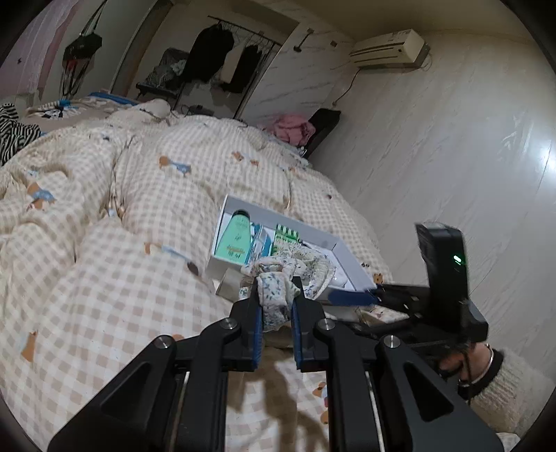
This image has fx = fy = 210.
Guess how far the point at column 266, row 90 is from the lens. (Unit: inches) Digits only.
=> 69.8
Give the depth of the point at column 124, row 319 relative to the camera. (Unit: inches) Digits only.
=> 4.1
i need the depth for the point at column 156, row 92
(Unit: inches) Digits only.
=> 61.8
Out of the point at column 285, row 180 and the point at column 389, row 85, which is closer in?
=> point at column 285, row 180
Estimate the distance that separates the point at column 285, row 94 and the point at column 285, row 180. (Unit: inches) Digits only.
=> 69.4
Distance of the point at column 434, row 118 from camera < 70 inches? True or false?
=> true
